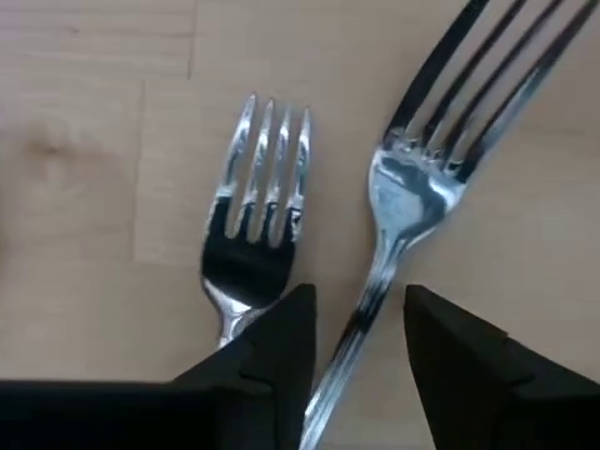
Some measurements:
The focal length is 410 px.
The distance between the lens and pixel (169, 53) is 9.0 cm.
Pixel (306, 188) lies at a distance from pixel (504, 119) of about 5.3 cm.
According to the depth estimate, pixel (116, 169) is 9.2 cm from the camera.
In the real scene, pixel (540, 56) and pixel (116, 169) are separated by 10.6 cm, point to point.
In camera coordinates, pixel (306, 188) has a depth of 9.6 cm.
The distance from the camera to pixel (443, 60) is 9.6 cm.
